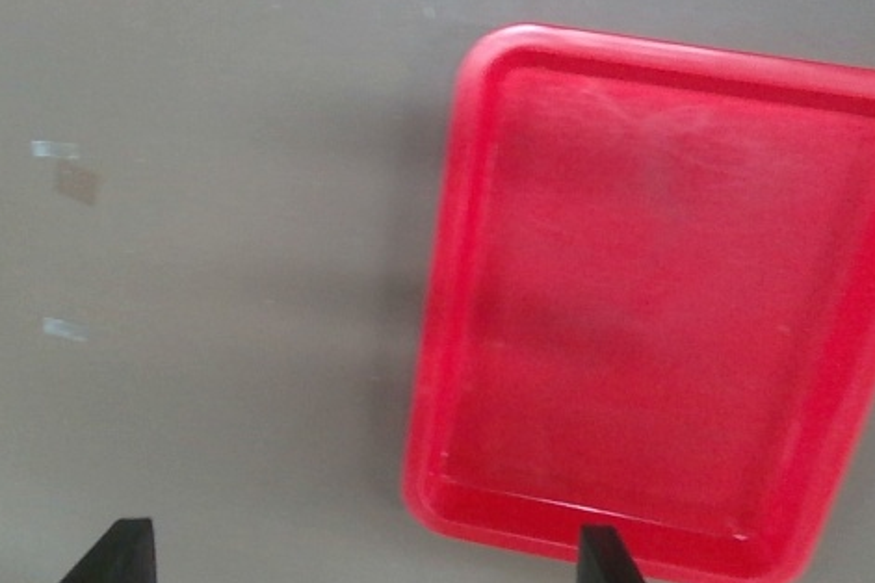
To get the tool pointing straight at the plain red tray @ 686,233, which way do I go and by how much? Reply in plain English.
Shift it 17.1 cm to the right and 5.5 cm up.

Along the gripper's pointing direction, would the plain red tray @ 686,233 lie beyond a 50 cm advance? Answer yes or no.
No.

